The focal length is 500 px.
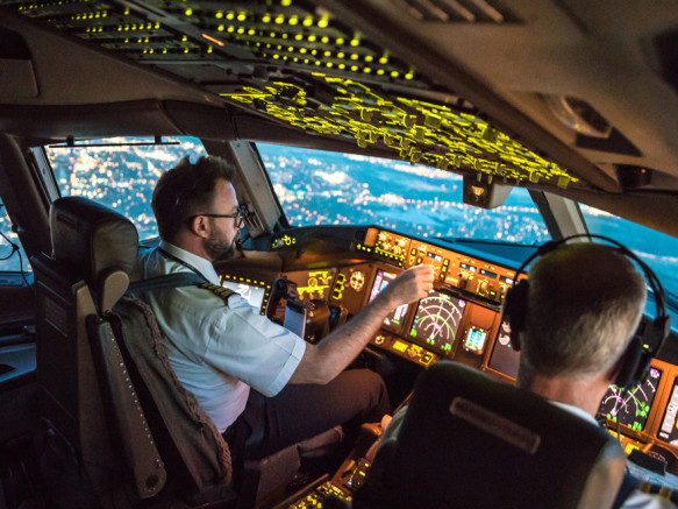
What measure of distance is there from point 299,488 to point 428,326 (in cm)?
102

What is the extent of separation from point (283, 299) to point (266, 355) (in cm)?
99

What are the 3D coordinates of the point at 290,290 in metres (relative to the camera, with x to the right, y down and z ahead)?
(-0.26, 0.19, 2.60)

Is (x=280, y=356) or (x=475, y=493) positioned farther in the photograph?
(x=280, y=356)

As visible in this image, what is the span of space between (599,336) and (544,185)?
4.39 ft

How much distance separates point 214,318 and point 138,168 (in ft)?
7.00

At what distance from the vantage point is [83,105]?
2624mm

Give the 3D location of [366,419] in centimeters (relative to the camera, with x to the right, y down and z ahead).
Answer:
(13, 79, 242)

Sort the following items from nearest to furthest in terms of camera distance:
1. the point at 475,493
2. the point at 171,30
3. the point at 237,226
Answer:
the point at 475,493, the point at 171,30, the point at 237,226

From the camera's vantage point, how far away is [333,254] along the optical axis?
2.92 m

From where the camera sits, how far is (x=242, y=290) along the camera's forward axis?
9.70 feet

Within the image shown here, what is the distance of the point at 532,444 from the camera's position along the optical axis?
769 mm

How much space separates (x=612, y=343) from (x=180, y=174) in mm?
1493

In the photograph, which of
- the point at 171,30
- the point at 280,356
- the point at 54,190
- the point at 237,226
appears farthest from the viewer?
the point at 54,190

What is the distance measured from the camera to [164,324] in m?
1.62

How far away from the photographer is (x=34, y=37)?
2.00m

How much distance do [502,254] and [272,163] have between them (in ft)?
5.44

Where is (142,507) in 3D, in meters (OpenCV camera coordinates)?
(-0.65, 0.82, 1.64)

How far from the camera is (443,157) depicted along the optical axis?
6.89ft

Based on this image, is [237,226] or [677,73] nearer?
[677,73]

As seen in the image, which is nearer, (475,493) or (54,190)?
(475,493)

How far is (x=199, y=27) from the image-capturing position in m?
1.02

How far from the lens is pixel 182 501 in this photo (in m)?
1.68
